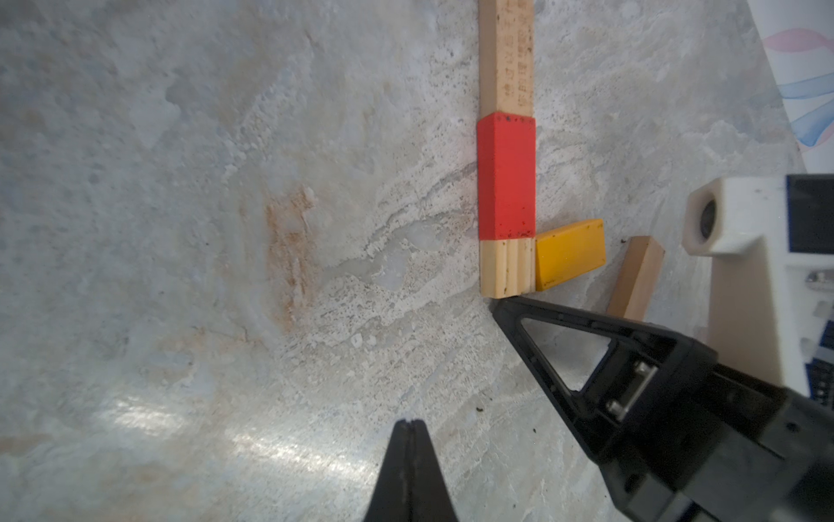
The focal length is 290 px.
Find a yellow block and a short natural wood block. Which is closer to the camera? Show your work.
Yellow block: pixel (570, 252), depth ≈ 17.9 cm
Short natural wood block: pixel (506, 267), depth ≈ 15.8 cm
Compare the depths: 15.8 < 17.9
Answer: short natural wood block
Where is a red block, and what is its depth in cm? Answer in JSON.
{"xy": [504, 176], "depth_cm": 15.3}
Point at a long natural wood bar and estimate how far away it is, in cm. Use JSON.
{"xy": [504, 54], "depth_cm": 14.7}
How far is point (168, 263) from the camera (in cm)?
10.7
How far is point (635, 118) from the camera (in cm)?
22.0
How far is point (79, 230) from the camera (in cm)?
9.6
